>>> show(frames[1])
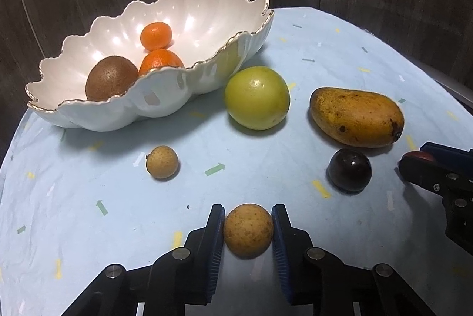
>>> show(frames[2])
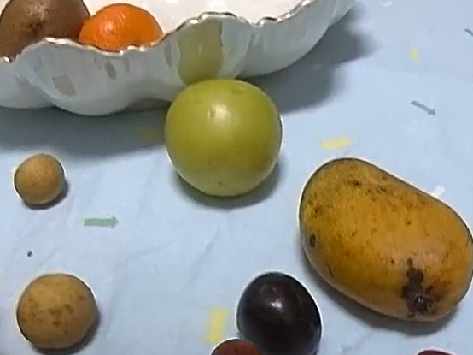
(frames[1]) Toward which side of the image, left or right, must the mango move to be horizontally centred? left
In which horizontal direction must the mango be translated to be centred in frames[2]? left
